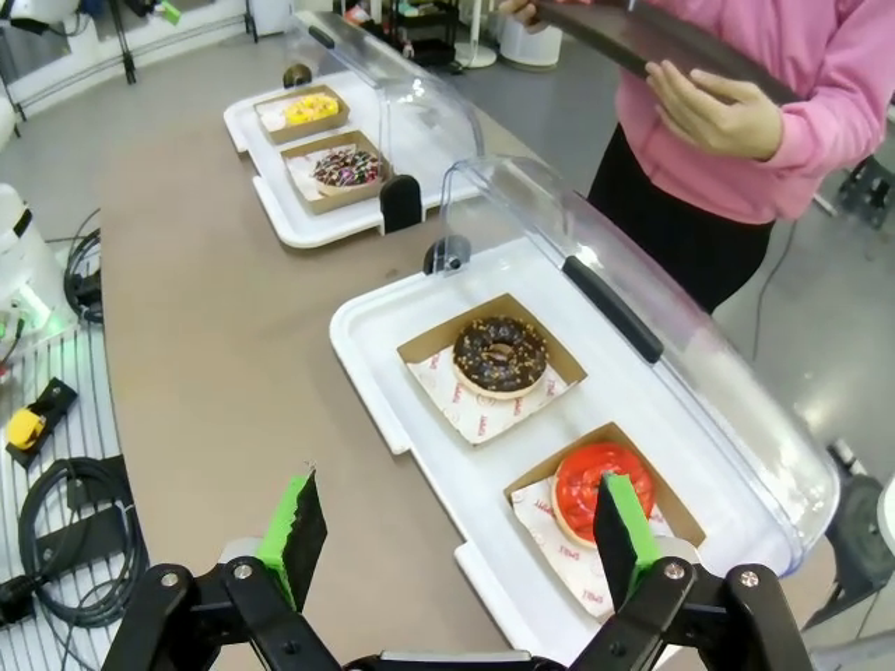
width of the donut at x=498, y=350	9.1 cm
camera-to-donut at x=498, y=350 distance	50.2 cm
